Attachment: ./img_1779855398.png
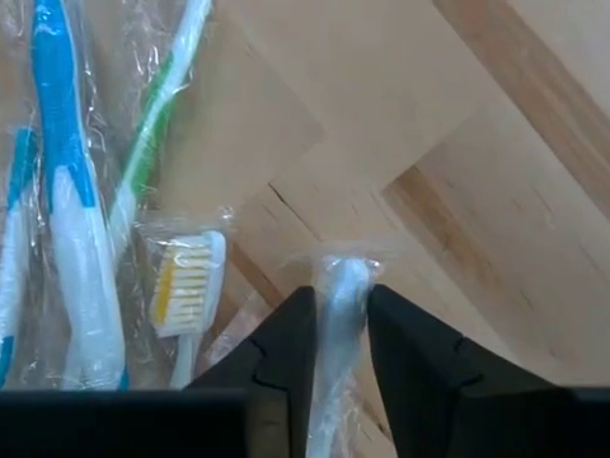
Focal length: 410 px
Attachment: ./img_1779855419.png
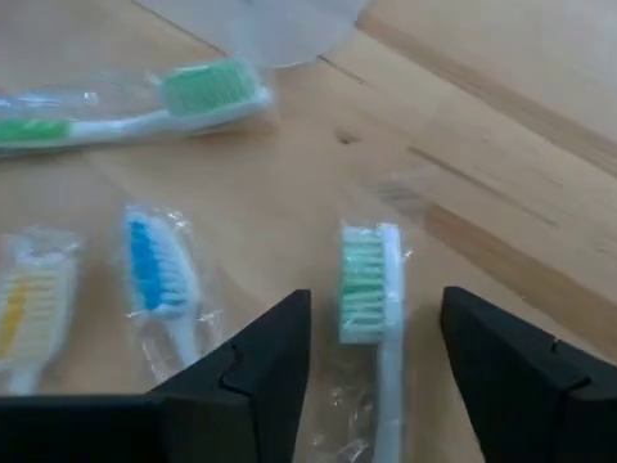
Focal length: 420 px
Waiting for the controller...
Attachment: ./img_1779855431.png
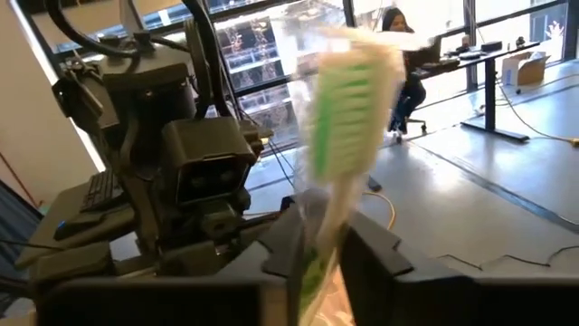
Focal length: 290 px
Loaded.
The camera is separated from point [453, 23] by 147 inches.
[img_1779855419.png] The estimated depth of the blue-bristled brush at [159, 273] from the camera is 4 inches.
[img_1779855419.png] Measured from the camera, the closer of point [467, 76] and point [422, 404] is point [422, 404].
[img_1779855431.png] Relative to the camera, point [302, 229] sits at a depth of 3 inches.
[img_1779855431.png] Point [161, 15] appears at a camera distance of 122 inches.
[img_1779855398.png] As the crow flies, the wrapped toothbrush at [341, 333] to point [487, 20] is 4 inches.
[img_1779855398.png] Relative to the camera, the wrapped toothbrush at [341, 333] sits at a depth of 4 inches.
